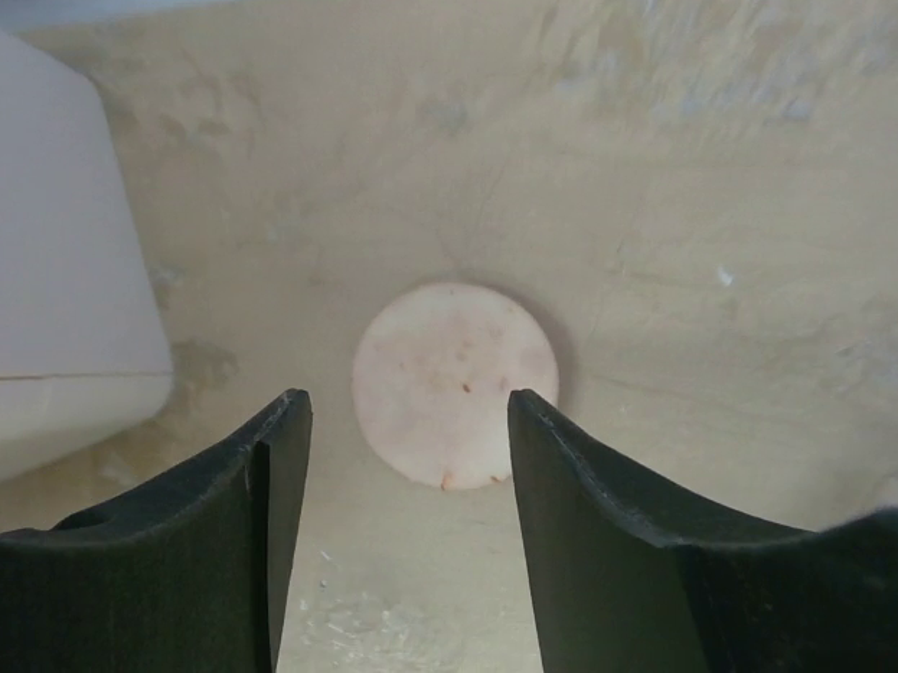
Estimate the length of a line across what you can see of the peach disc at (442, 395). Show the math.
Physical span ≈ 8.5 cm
Endpoints: (396, 470), (504, 296)
Apparent span = sqrt((504 - 396)^2 + (470 - 296)^2) = 205 px
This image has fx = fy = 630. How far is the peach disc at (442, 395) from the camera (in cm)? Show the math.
Distance = focal length * physical span / apparent span = 630 * 8.5 / 205 = 26.1 cm
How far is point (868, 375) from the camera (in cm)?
22.8
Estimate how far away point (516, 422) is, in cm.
13.9
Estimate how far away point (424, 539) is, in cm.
27.1
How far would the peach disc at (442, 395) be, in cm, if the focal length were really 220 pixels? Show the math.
Distance = focal length * physical span / apparent span = 220 * 8.5 / 205 = 9.1 cm
